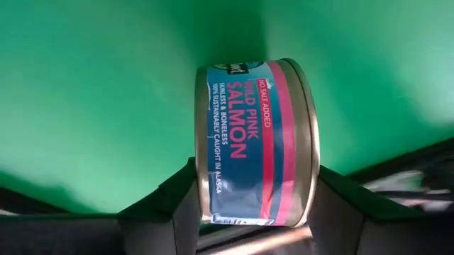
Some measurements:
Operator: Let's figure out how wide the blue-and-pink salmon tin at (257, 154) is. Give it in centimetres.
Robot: 4.3 centimetres.
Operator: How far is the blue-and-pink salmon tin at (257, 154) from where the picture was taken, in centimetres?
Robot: 7.7 centimetres.
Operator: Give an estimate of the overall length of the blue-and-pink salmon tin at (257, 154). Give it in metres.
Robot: 0.066 metres.
